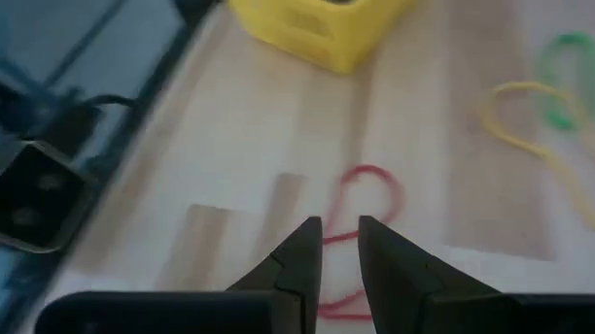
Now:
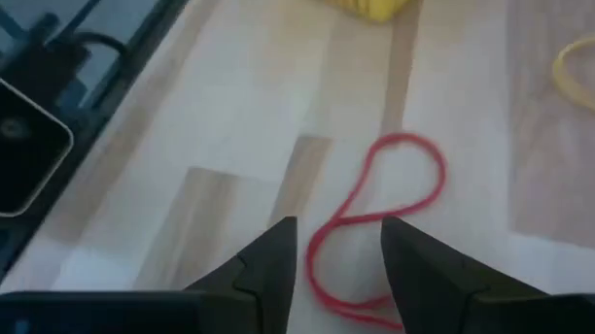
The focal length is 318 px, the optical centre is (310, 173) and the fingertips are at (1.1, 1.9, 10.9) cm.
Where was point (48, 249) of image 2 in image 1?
[74, 278]
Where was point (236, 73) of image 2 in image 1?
[227, 121]
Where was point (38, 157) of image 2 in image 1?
[66, 202]
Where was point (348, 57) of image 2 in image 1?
[317, 104]
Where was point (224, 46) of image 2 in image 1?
[216, 98]
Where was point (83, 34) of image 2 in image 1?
[98, 97]
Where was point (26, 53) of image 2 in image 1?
[57, 119]
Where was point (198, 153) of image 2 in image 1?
[197, 192]
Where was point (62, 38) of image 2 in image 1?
[81, 102]
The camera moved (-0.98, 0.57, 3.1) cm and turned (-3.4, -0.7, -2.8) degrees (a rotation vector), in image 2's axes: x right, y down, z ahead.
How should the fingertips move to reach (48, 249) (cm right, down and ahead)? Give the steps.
In image 1: (74, 278)
Lens distortion: small
With the camera's turn undone = (74, 278) rotated by (3.4, 0.7, 2.8) degrees = (80, 245)
Shift in x = 80 - 48 = 32 px
Pixels from centre = 80 - 310 = -230 px
Depth = (focal length * move right - pixels from centre * move ahead) / shift = (318 * (-0.98) - (-230) * 3.1) / 32 = (-311.64 - (-713)) / 32 = 401.36 / 32 = 12.5 cm
Right of the camera: about -10.5 cm
Down from the camera: about 3.0 cm
Offset = (right, down, depth) - fingertips = (-10.5, 3.0, 12.5) - (1.1, 1.9, 10.9) = (-11.6, 1.1, 1.6) cm
Between the fingers? no
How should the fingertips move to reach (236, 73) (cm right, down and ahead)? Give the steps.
In image 1: (227, 121)
Lens distortion: small
With the camera's turn undone = (227, 121) rotated by (3.4, 0.7, 2.8) degrees = (233, 98)
Shift in y = 98 - 73 = 25 px
Pixels from centre = 98 - 173 = -75 px
Depth = (focal length * move down - pixels from centre * move ahead) / shift = (318 * 0.57 - (-75) * 3.1) / 25 = (181.26 - (-232.5)) / 25 = 413.76 / 25 = 16.6 cm
Right of the camera = (x - centre x) * depth / focal length = (236 - 310) * 16.6 / 318 = -3.9 cm
Down from the camera = (y - centre y) * depth / focal length = (73 - 173) * 16.6 / 318 = -5.2 cm
Offset = (right, down, depth) - fingertips = (-3.9, -5.2, 16.6) - (1.1, 1.9, 10.9) = (-5.0, -7.1, 5.7) cm
Between the fingers? no
